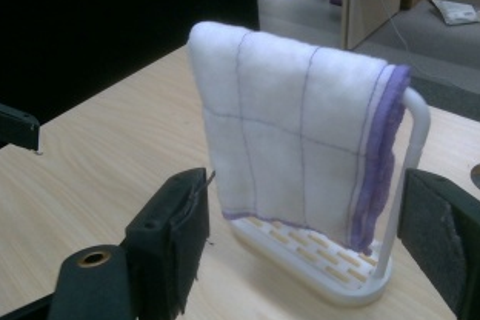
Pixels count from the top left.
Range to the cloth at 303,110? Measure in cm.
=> Roughly 17.6 centimetres.
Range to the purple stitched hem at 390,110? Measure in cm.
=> Roughly 15.2 centimetres.
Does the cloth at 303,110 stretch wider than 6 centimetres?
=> Yes.
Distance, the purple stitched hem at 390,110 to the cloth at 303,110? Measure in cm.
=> Roughly 4.4 centimetres.
